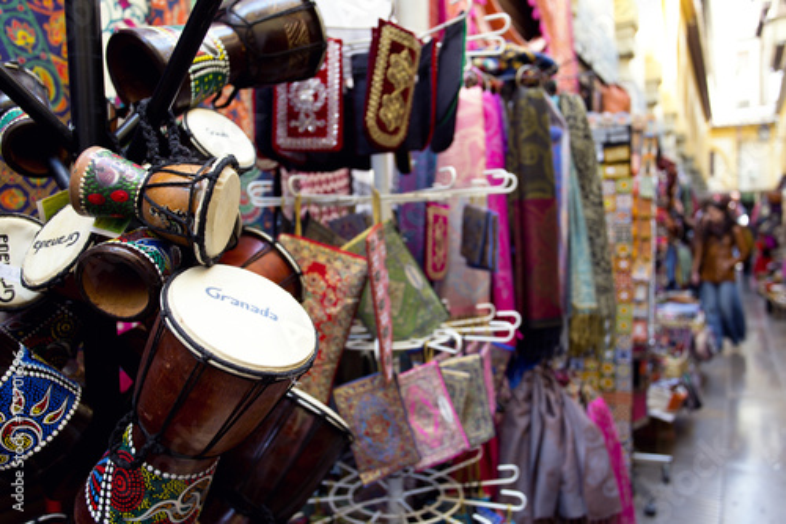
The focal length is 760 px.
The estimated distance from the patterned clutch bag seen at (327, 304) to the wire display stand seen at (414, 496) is 24 inches.
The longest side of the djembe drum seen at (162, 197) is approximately 7 inches.
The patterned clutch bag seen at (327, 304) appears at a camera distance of 47 inches.
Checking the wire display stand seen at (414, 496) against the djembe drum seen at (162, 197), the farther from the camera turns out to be the wire display stand.
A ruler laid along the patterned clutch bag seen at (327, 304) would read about 10 inches.
